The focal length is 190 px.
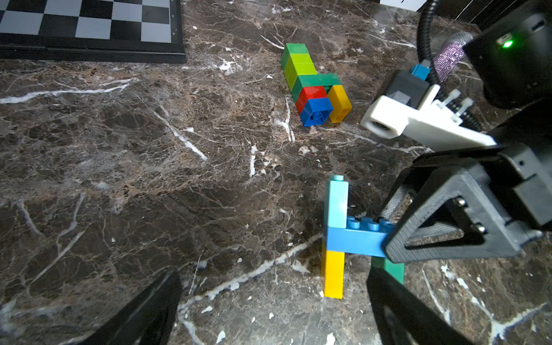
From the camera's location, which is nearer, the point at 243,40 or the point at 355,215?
the point at 355,215

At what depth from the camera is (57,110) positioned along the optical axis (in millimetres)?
206

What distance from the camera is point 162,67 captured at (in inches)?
10.11

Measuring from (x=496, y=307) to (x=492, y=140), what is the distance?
8.56 inches

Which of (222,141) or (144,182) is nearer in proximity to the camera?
(144,182)

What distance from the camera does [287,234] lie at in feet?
0.688

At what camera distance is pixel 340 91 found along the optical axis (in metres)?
0.270

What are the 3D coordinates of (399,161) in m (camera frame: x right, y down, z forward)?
(0.191, -0.009, 0.288)

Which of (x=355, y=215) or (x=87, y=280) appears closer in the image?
(x=87, y=280)

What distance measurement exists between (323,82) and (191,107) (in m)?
0.179

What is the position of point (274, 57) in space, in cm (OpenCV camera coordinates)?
(0.6, -16.8, 31.4)

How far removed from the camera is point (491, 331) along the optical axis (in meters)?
0.219

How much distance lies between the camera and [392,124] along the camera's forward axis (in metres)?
0.163

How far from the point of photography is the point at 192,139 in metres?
0.227

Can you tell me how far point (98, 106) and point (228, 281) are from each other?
0.751ft

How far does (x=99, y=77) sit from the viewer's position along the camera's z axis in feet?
0.758

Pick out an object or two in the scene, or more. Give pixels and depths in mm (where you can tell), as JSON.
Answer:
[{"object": "yellow brick", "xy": [332, 274], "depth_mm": 170}, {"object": "dark green brick", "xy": [394, 269]}]

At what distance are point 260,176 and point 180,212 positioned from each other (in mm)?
92
